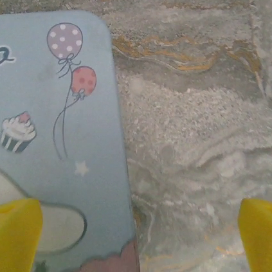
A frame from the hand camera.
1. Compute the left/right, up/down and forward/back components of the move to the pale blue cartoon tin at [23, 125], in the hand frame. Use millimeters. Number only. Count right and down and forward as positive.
[-48, -24, 23]
